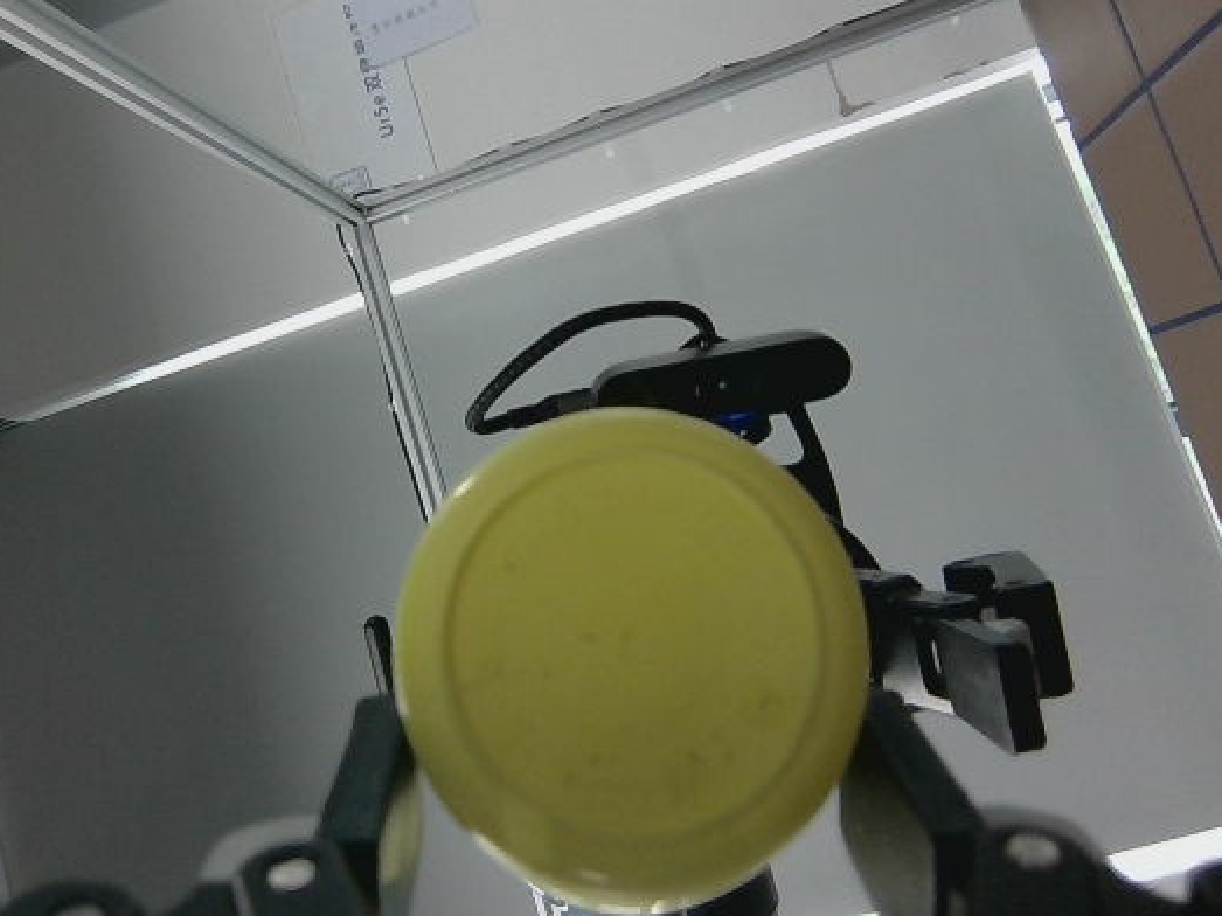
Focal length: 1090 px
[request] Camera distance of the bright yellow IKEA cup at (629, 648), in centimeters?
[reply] Around 13.5 cm.
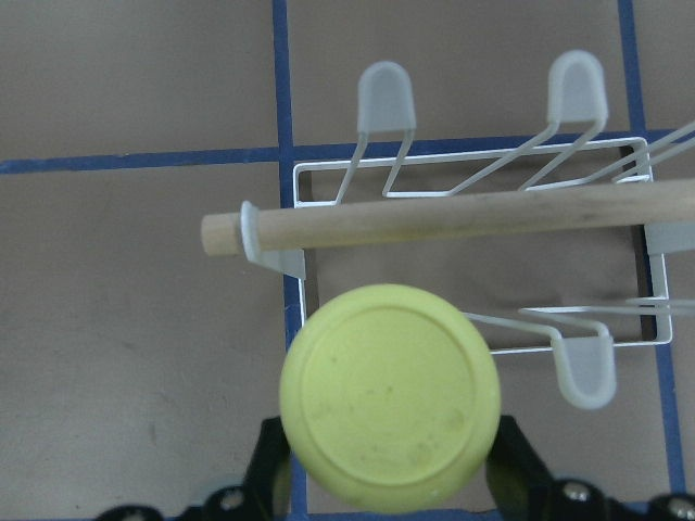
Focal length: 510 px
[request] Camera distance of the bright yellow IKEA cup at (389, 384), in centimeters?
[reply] Around 13.6 cm.
